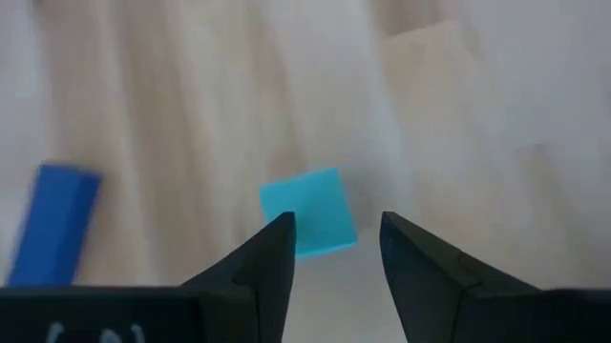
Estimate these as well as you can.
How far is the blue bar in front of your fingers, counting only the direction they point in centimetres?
3.4

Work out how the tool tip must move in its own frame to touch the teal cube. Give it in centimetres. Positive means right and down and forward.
(-1.0, -0.1, +1.0)

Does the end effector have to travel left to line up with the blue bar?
yes

